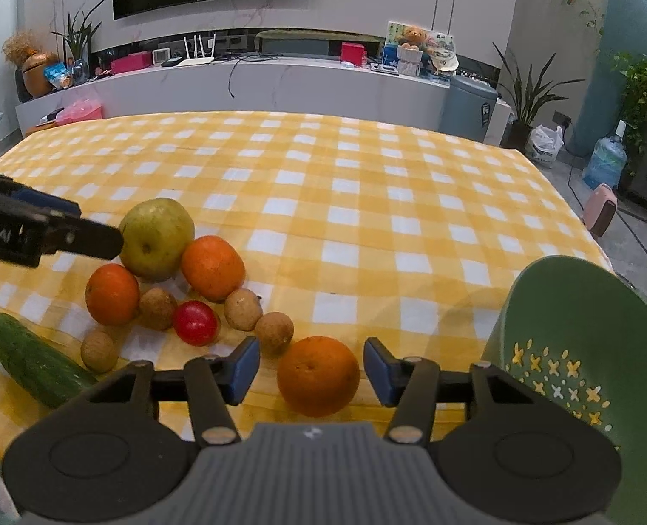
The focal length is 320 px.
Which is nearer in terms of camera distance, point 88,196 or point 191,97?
point 88,196

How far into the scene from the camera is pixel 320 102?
5.052 ft

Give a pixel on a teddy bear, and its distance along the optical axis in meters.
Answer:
[411, 40], 1.417 meters

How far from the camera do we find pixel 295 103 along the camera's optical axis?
5.073ft

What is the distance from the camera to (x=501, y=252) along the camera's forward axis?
292mm

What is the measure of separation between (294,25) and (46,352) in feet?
6.31

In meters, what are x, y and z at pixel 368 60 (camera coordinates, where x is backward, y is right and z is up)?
(-1.584, 0.273, 1.184)

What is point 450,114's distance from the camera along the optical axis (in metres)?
1.38

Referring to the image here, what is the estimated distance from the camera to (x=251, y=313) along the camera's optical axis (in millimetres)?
196

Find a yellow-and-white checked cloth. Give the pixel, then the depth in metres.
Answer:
[360, 203], 0.326 metres

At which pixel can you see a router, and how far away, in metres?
(197, 52), 1.479 metres

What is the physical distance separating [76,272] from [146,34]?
2.10 metres

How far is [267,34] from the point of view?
4.898 feet

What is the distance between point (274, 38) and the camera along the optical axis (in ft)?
4.97

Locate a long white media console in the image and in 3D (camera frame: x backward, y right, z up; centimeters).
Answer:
(275, 83), at (-147.0, -24.5, 93.6)

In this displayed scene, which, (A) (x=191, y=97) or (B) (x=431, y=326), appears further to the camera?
(A) (x=191, y=97)

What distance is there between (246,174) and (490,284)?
0.28m

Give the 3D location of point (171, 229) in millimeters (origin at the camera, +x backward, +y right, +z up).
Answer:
(-200, -104, 23)

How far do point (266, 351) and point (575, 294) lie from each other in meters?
0.22

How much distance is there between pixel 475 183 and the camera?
1.296ft

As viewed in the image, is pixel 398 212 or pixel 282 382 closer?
pixel 282 382
